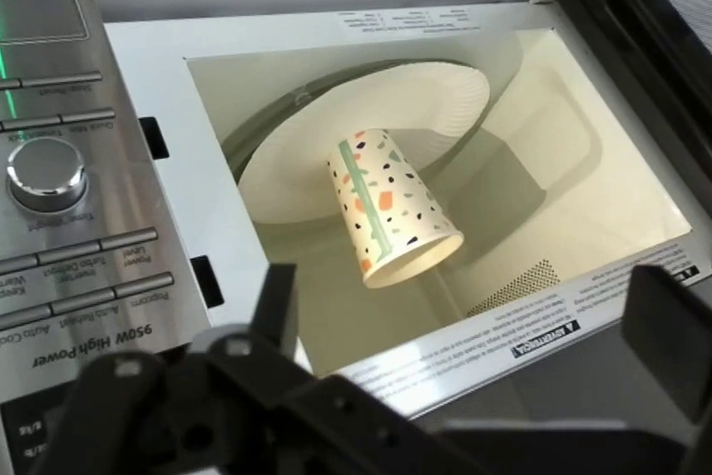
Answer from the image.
<question>How far off is the white plate at (290, 156) from the microwave at (43, 174) (inches)? Use a full sentence.</question>
<answer>The Euclidean distance from the microwave to the white plate measures 10.1 in.</answer>
<question>I'd like to know the width of the paper cup. [inches] Tell me briefly.</question>
<answer>For the paper cup, the width is 2.7 in.</answer>
<question>What is the length of the paper cup at its widest or tallest, whichever is longer (inches)? Tell me briefly.</question>
<answer>Lengthwise, the paper cup comes in at around 4.9 in.</answer>
<question>the depth at the microwave (inches)? Tell me briefly.</question>
<answer>The microwave sits 9.5 in from the camera.</answer>
